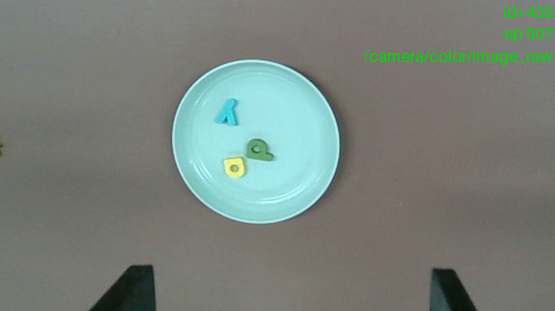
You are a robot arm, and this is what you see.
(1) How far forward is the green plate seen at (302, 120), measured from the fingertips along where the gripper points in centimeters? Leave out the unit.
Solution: 40
